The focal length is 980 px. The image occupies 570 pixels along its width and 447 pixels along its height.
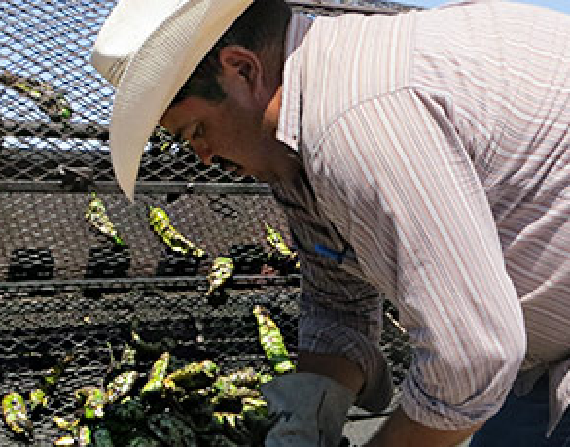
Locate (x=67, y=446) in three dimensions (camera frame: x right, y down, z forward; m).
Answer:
(-0.62, 0.63, 2.73)

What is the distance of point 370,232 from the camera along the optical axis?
1.79 meters

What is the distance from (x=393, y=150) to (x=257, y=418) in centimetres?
143

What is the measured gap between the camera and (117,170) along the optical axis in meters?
2.14

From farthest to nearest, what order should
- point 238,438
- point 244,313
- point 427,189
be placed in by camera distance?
point 244,313 > point 238,438 > point 427,189

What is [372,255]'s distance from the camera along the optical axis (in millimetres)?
1836

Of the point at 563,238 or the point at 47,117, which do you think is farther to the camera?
the point at 47,117

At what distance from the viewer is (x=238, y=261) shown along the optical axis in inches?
155

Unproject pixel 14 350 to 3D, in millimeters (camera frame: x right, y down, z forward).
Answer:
(-924, 434, 3302)

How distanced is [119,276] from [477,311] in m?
2.20

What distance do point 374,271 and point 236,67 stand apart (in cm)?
47

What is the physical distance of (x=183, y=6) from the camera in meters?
1.85

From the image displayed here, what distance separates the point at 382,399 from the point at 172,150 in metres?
1.23

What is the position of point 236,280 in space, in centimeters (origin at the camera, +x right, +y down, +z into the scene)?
(-19, 23, 386)

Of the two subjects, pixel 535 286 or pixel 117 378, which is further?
pixel 117 378

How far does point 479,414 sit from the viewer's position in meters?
1.82

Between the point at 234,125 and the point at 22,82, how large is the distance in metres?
1.39

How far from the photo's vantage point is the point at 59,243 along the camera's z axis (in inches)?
150

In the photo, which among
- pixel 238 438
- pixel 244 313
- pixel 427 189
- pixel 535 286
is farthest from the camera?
pixel 244 313

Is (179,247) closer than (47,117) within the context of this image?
No

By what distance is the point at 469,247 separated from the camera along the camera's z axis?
1.71 m

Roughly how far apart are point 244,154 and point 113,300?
1797mm

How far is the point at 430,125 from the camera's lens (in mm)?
1728
